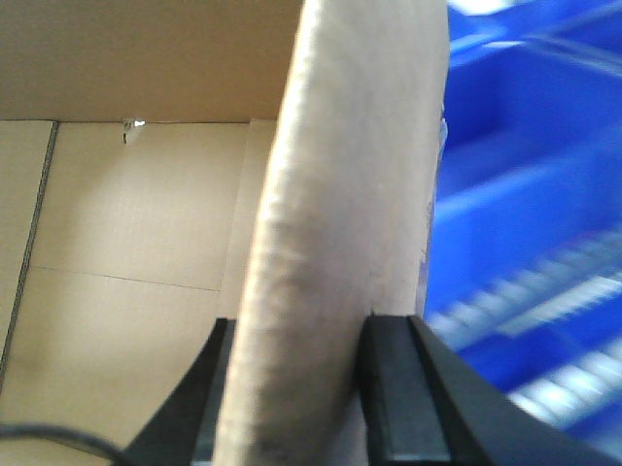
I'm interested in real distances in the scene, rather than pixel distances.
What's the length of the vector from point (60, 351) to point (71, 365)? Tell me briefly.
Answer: The straight-line distance between point (60, 351) and point (71, 365) is 15 millimetres.
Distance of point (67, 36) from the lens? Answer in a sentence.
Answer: Seen from the camera, point (67, 36) lies at a depth of 283 millimetres.
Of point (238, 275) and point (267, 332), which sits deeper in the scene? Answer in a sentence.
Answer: Seen from the camera, of point (238, 275) and point (267, 332) the further one is point (238, 275).
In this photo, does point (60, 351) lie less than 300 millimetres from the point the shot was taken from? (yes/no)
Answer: No.
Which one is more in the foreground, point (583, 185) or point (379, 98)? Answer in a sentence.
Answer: Of the two, point (583, 185) and point (379, 98), the one nearest the camera is point (379, 98).
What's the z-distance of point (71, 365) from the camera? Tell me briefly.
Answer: The camera is separated from point (71, 365) by 366 millimetres.
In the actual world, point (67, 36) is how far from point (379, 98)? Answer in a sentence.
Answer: The segment joining point (67, 36) and point (379, 98) has a length of 251 millimetres.
